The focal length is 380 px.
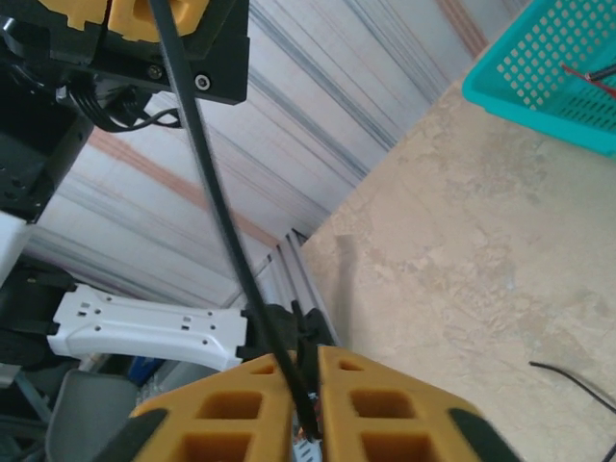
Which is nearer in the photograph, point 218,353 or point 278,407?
point 278,407

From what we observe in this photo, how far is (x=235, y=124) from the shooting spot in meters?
0.635

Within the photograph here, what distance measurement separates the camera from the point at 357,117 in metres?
0.685

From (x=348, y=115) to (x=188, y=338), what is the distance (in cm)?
46.7

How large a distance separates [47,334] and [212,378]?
38.2 cm

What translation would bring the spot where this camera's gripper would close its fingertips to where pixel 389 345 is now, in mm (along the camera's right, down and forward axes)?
(103, 111, 376)

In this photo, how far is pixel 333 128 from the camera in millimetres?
684

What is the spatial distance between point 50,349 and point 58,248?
35.7 centimetres

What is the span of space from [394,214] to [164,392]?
656mm

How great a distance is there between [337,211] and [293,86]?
22.7cm

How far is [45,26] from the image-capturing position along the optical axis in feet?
0.297

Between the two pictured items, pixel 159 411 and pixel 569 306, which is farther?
pixel 569 306

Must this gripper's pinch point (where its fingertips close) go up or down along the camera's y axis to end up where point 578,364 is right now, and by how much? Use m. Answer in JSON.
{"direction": "down", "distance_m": 0.082}

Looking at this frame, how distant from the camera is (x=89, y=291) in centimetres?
40.6

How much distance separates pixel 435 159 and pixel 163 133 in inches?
16.96

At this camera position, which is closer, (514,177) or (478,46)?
(514,177)

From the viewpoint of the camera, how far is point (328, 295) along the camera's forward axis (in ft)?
1.962

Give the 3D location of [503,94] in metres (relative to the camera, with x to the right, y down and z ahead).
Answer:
(0.232, -0.157, 0.441)

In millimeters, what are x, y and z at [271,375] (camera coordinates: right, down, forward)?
(-7, 30, 76)

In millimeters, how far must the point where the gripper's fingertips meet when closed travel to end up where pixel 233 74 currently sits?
102

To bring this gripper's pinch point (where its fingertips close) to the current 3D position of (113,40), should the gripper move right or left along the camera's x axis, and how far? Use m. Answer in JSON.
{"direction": "left", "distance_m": 0.056}

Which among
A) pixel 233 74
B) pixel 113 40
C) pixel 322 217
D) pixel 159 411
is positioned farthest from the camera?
pixel 322 217

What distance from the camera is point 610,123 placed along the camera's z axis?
0.393 meters

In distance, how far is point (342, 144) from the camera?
0.705 m

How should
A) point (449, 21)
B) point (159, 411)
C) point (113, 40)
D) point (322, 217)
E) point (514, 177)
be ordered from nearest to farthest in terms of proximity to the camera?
point (159, 411) < point (113, 40) < point (514, 177) < point (449, 21) < point (322, 217)

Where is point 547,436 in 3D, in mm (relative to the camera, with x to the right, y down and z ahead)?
(201, 173, 313)

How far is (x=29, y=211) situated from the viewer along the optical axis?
0.760 feet
